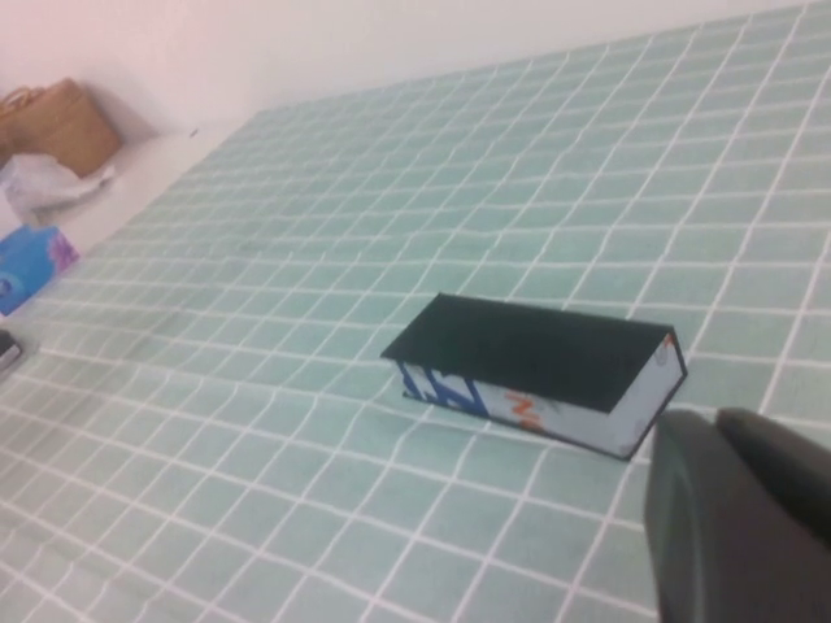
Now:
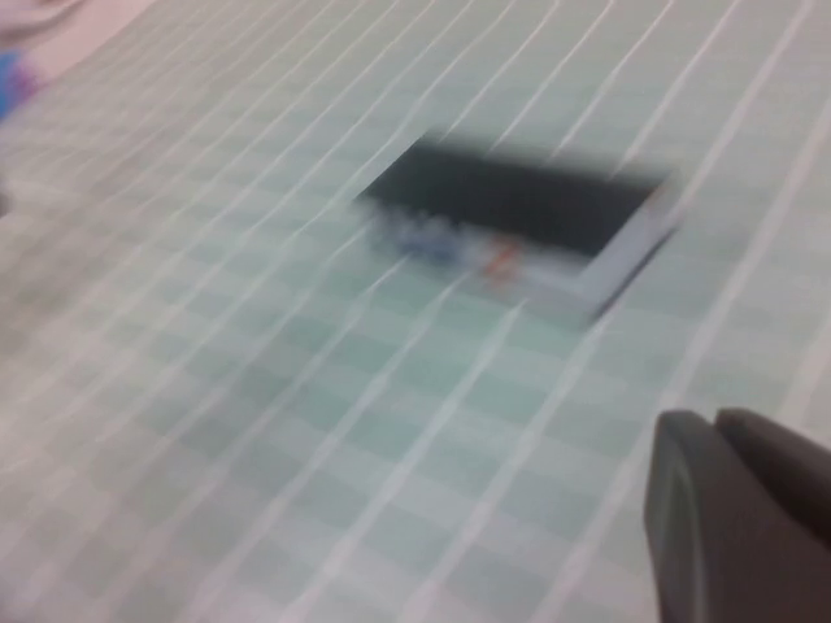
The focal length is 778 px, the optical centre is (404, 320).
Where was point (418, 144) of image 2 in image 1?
[438, 298]
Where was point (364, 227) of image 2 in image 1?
[391, 378]
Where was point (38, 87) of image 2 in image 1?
[73, 259]
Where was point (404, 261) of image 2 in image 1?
[432, 408]
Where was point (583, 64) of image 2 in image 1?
[585, 216]
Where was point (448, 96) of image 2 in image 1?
[461, 251]
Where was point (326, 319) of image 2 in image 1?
[359, 473]
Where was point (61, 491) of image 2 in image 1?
out of view
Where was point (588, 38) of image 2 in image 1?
[588, 192]
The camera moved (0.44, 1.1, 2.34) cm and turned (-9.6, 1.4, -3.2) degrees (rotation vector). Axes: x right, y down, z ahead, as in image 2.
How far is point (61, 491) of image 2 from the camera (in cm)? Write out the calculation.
Same point in image 1: out of view, so can't triangulate
Depth ≈ 43.8 cm
